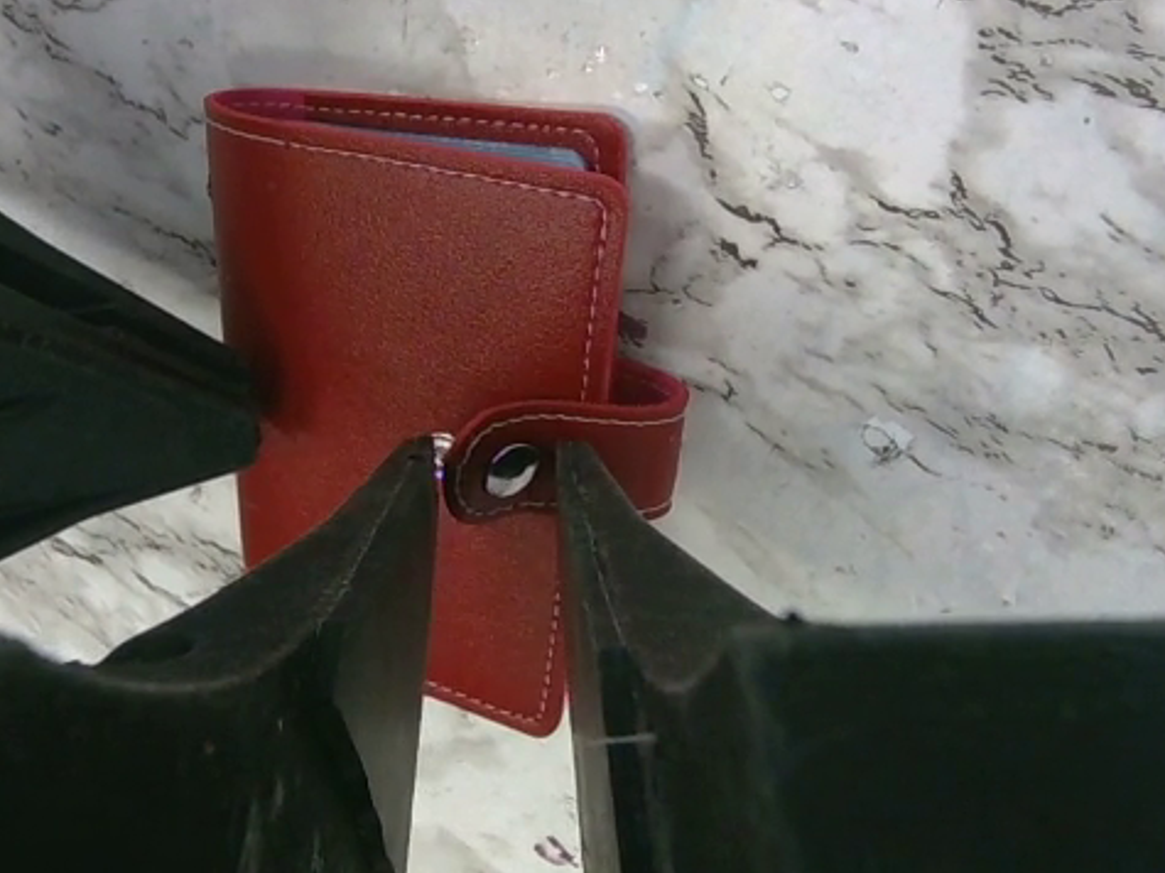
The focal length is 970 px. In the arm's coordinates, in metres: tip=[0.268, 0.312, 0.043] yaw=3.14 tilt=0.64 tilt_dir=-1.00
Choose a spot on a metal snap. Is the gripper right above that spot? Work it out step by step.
Metal snap: pixel (516, 464)
Going straight down, the gripper lands at: (498, 458)
Gap right in the image ≈ 0.002 m
Gap up in the image ≈ -0.002 m
Image right, in the arm's axes = (cos(yaw), sin(yaw)) = (cos(3.14), sin(3.14)) = (-1.000, 0.002)
Image up, in the arm's axes = (-sin(yaw), cos(yaw)) = (-0.002, -1.000)
Move = gap right × image right + gap up × image up = 0.002 × (-1.000, 0.002) + (-0.002) × (-0.002, -1.000) = (-0.002, 0.002) m
New position = tip + move = (0.268, 0.312) + (-0.002, 0.002) = (0.266, 0.314) m
Length of the move = √((-0.002)² + 0.002²) = 0.003 m
Lined up (within 0.02 m)? 0.003 < 0.02, so yes
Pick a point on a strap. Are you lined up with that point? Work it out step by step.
Strap: pixel (636, 427)
Going straight down, the gripper lands at: (498, 458)
Gap right in the image ≈ 0.020 m
Gap up in the image ≈ 0.004 m
Image right, in the arm's axes = (cos(yaw), sin(yaw)) = (cos(3.14), sin(3.14)) = (-1.000, 0.002)
Image up, in the arm's axes = (-sin(yaw), cos(yaw)) = (-0.002, -1.000)
Move = gap right × image right + gap up × image up = 0.020 × (-1.000, 0.002) + 0.004 × (-0.002, -1.000) = (-0.020, -0.004) m
New position = tip + move = (0.268, 0.312) + (-0.020, -0.004) = (0.248, 0.308) m
Length of the move = √((-0.020)² + (-0.004)²) = 0.02040 m
Lined up (within 0.02 m)? 0.02040 ≥ 0.02, so no
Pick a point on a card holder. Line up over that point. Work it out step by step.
Card holder: pixel (423, 285)
Going straight down, the gripper lands at: (498, 458)
Gap right in the image ≈ -0.014 m
Gap up in the image ≈ 0.025 m
Image right, in the arm's axes = (cos(yaw), sin(yaw)) = (cos(3.14), sin(3.14)) = (-1.000, 0.002)
Image up, in the arm's axes = (-sin(yaw), cos(yaw)) = (-0.002, -1.000)
Move = gap right × image right + gap up × image up = -0.014 × (-1.000, 0.002) + 0.025 × (-0.002, -1.000) = (0.014, -0.025) m
New position = tip + move = (0.268, 0.312) + (0.014, -0.025) = (0.282, 0.287) m
Length of the move = √(0.014² + (-0.025)²) = 0.029 m
Lined up already (within 0.02 m)? 0.029 ≥ 0.02, so no
